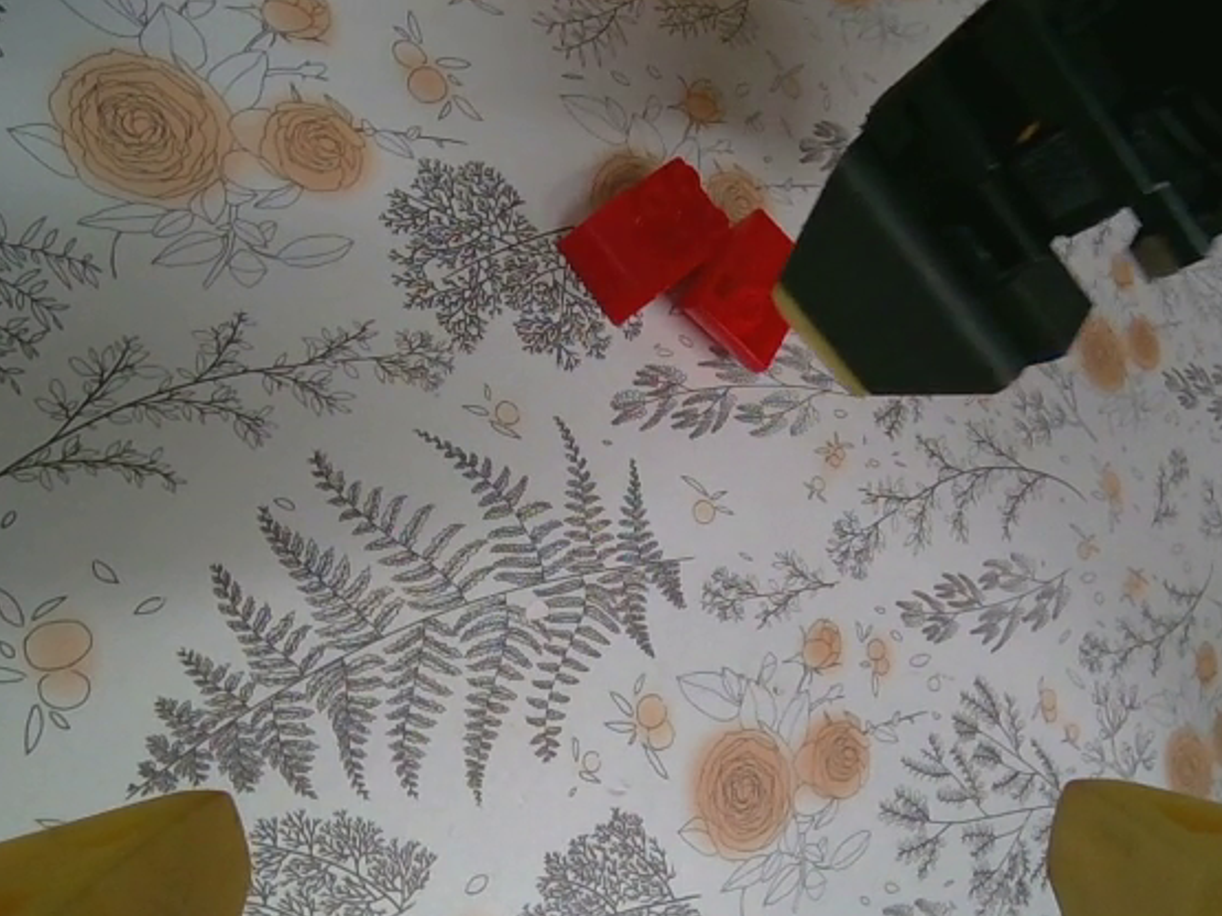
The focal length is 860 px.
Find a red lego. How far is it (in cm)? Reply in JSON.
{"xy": [630, 254], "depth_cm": 26.5}
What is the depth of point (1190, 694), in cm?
41.2
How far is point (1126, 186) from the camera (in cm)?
15.2
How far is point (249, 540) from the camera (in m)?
0.213
